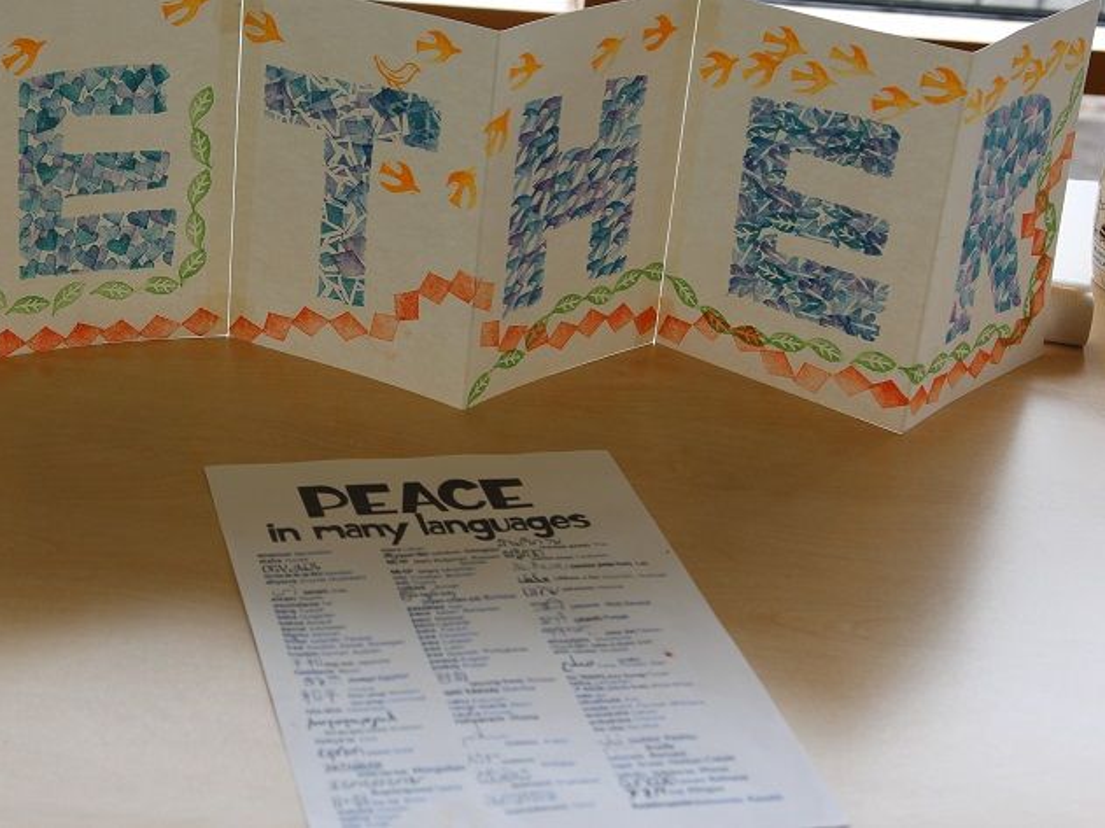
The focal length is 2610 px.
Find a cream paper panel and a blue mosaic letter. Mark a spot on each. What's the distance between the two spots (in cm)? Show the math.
Cream paper panel: at (809, 203), depth ≈ 141.8 cm
Blue mosaic letter: at (1000, 203), depth ≈ 141.9 cm
Gap in the image plane ≈ 10.3 cm
Depth gap = 141.9 - 141.8 = 0.1 cm
Straight-line distance = √(gap in the image plane² + depth gap²) = √(10.3² + 0.1²) = 10.3 cm
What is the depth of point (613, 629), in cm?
124.6
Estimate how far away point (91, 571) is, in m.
1.265
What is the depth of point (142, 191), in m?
1.443
